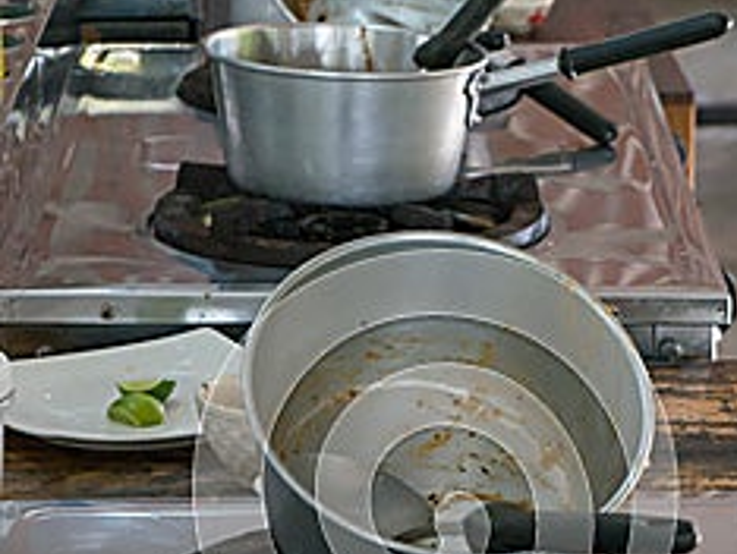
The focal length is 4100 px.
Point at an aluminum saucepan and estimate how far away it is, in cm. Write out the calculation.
Location: (376, 102)
Edges: (225, 127), (722, 33)
Size in pixels = sqrt((722 - 225)^2 + (127 - 33)^2) = 506 px
Real size: about 33.3 cm
Distance from the camera = focal length * real size / size in pixels = 4100 * 33.3 / 506 = 269.8 cm
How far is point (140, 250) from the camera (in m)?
2.796
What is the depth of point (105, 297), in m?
2.661
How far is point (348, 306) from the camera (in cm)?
202.3
